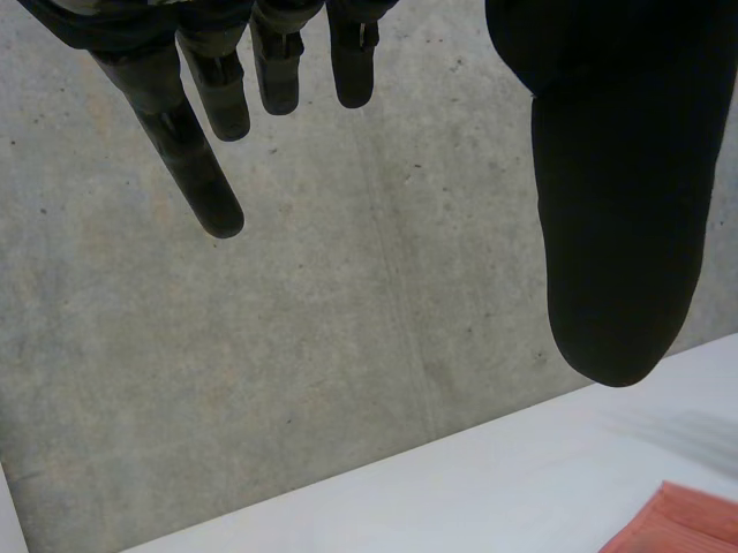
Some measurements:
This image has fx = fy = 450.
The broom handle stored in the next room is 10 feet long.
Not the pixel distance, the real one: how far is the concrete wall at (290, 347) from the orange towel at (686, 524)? 49.1 cm
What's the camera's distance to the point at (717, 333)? 84.0 cm
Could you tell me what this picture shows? A black robotic hand reaches in from the top in front of a grey concrete surface, with a smooth white surface and a bit of reddish-orange cloth below.
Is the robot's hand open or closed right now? The hand is open, with its fingers stretched out and apart.
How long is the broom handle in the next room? The broom handle is 10 feet long.
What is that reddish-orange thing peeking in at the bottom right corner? A piece of cloth
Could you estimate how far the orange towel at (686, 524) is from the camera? 40.0 cm
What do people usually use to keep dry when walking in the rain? An umbrella
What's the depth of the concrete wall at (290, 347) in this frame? 66.0 cm
